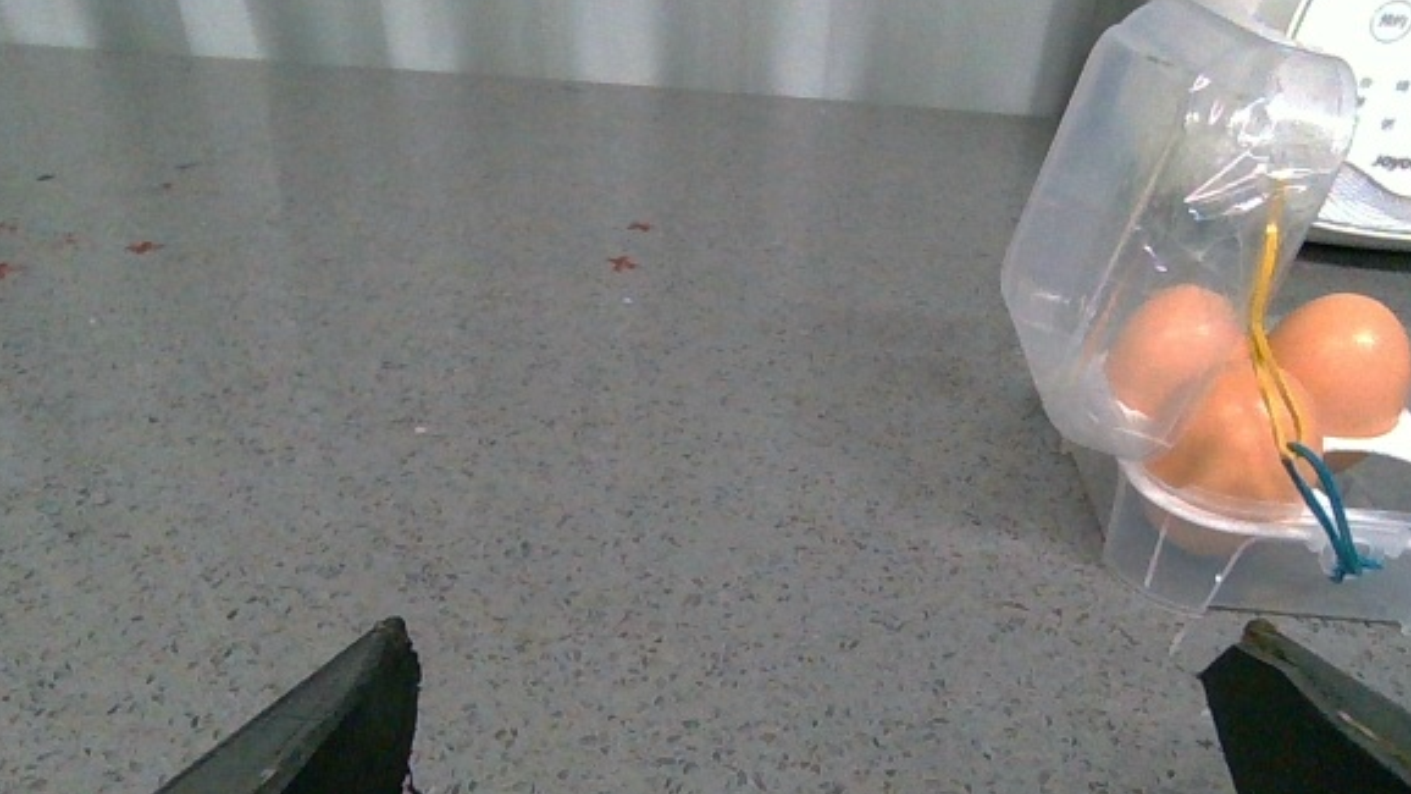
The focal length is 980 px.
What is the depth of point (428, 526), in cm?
27.0
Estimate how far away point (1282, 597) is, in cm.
25.3
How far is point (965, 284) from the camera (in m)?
0.439
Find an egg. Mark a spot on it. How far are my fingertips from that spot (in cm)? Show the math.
Where the fingertips would meet: at (811, 657), depth ≈ 10.2 cm
Egg: at (1343, 345), depth ≈ 27.3 cm
Ahead = object depth - fingertip depth = 27.3 - 10.2 = 17.1 cm
Right of the fingertips ≈ 16.6 cm
Down from the fingertips ≈ -5.1 cm
Straight-line distance = sqrt(ahead^2 + right^2 + down^2) = sqrt(17.1^2 + 16.6^2 + (-5.1)^2) = 24.4 cm
